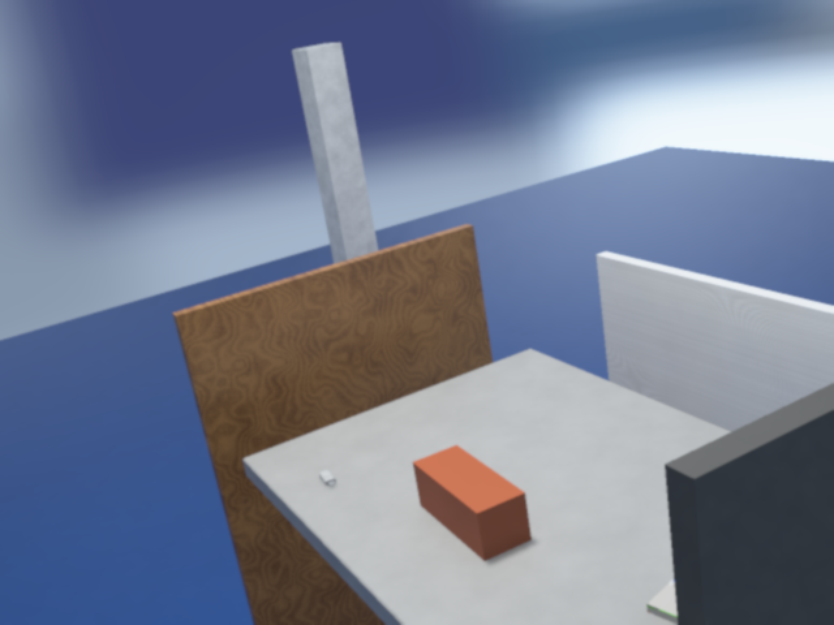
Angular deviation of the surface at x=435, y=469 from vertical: 89 degrees
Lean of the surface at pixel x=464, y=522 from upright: 0 degrees
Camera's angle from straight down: 71 degrees
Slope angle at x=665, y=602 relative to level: 0 degrees
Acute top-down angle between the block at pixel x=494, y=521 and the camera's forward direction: 24 degrees
